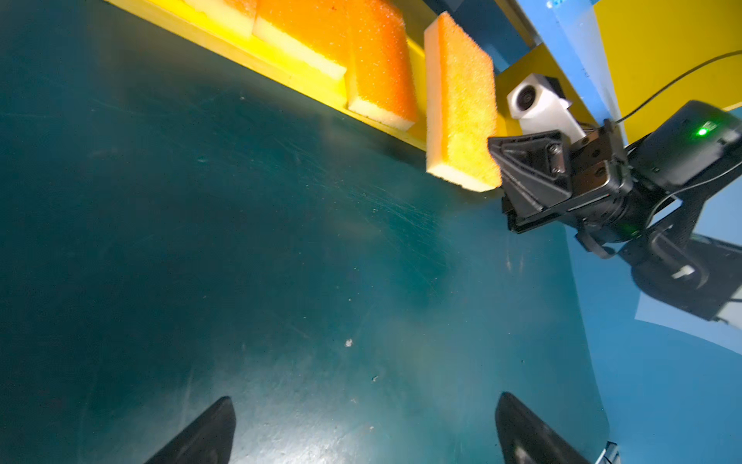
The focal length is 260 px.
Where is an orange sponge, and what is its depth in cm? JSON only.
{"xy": [302, 26], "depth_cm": 17.7}
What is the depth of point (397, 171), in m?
0.263
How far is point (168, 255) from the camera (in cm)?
13.8
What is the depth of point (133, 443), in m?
0.118
